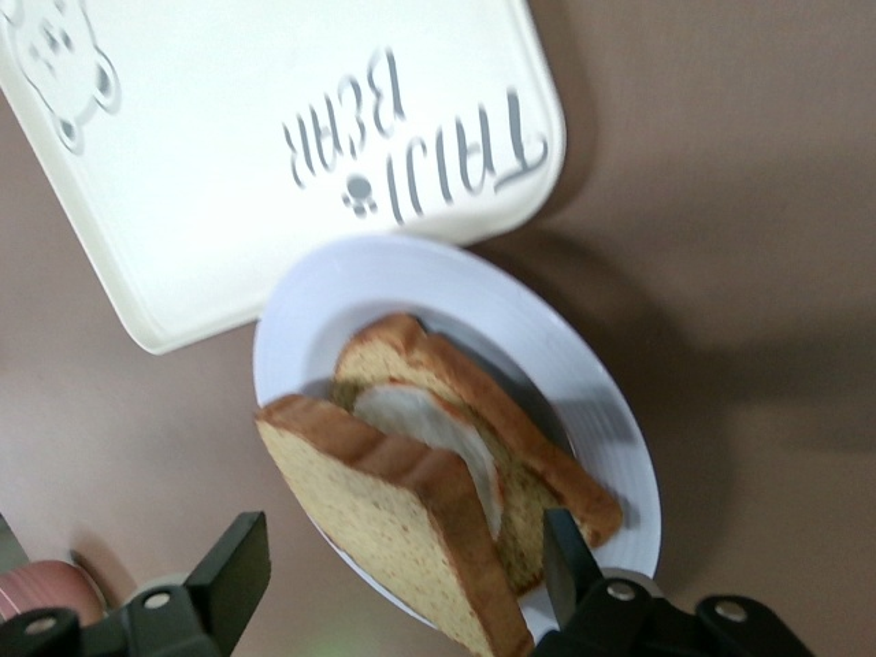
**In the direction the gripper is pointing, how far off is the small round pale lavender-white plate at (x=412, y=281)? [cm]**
6.1cm

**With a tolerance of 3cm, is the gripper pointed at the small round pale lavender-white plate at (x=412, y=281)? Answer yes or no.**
No

